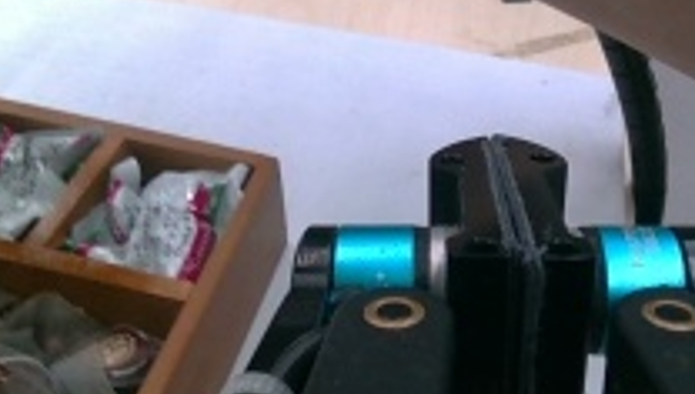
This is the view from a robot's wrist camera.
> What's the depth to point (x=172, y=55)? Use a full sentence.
Measured from the camera, point (x=172, y=55) is 40.6 cm away.
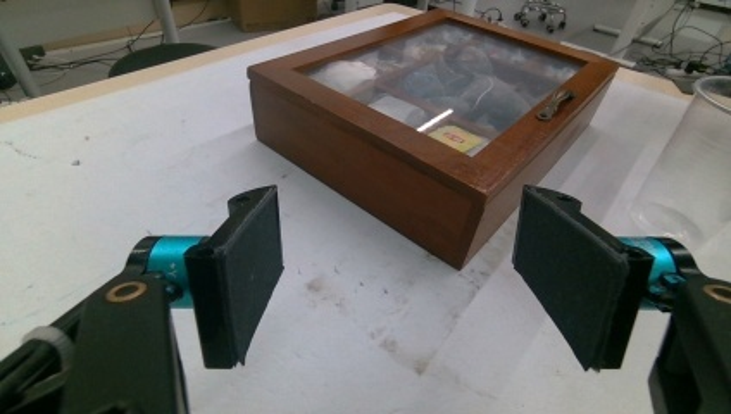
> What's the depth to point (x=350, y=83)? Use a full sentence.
Measured from the camera, point (x=350, y=83) is 28.2 cm away.
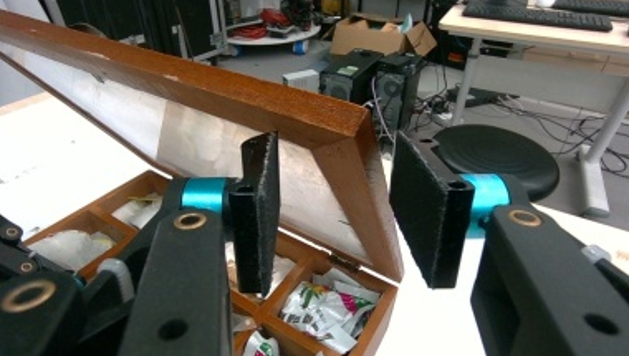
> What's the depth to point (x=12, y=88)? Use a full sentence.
Measured from the camera, point (x=12, y=88) is 158.2 cm away.
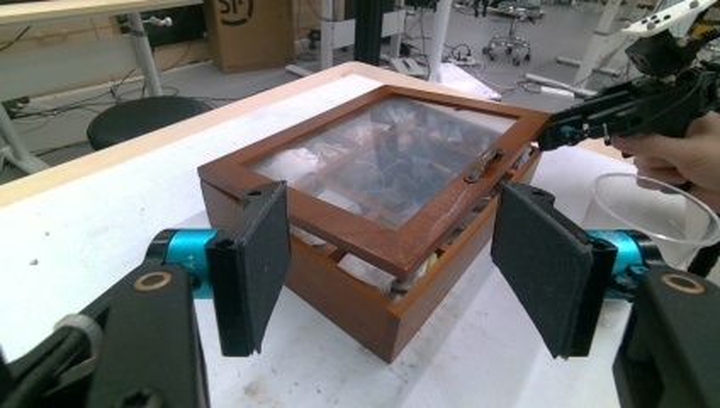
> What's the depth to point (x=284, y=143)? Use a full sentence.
Measured from the camera, point (x=284, y=143) is 32.9 cm away.
